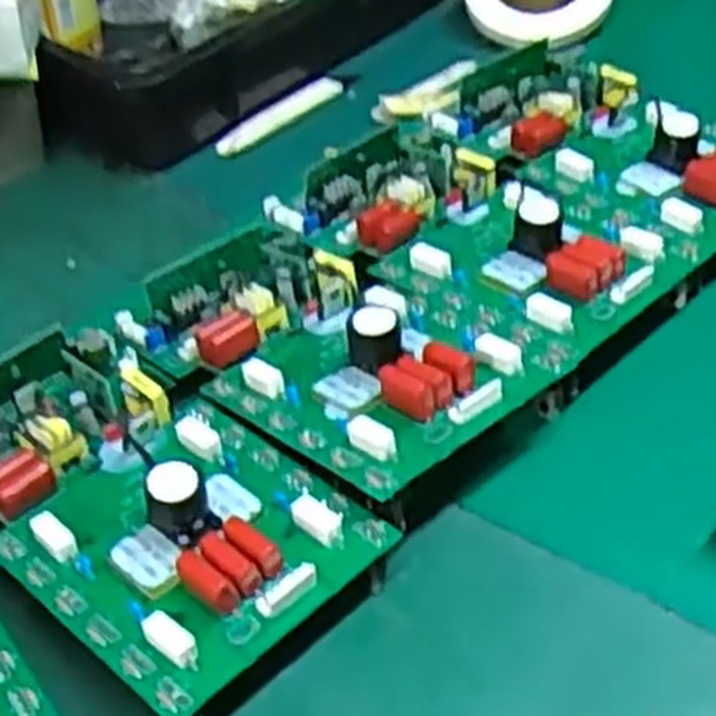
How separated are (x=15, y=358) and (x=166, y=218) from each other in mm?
220

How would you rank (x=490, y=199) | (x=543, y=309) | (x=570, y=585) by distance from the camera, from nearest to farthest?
1. (x=570, y=585)
2. (x=543, y=309)
3. (x=490, y=199)

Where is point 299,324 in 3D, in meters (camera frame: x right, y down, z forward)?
(-0.031, -0.018, 0.597)

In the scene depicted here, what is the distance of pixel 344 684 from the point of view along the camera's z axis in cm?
44.3

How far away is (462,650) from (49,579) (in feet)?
0.579

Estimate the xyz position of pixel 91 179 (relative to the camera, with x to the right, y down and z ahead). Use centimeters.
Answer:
(-18.6, -12.4, 78.9)

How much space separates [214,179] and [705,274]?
0.336m

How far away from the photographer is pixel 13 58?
27.07 inches

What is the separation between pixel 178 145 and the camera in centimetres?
78.1

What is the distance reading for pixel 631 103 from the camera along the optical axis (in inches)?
28.34

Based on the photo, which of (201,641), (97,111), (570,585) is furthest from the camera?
(97,111)

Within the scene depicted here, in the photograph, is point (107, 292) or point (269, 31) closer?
point (107, 292)

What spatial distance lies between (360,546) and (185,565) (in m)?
0.074

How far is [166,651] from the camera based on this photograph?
42.3 centimetres

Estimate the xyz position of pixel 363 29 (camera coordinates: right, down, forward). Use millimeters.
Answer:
(3, -248, 871)

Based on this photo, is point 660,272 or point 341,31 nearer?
point 660,272

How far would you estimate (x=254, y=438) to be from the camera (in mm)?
524

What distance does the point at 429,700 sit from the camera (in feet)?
1.430

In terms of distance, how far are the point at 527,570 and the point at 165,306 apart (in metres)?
0.245

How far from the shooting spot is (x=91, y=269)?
69.9 centimetres

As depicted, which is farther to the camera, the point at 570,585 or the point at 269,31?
the point at 269,31

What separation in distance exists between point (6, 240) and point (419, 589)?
0.405 metres

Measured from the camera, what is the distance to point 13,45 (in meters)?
0.684
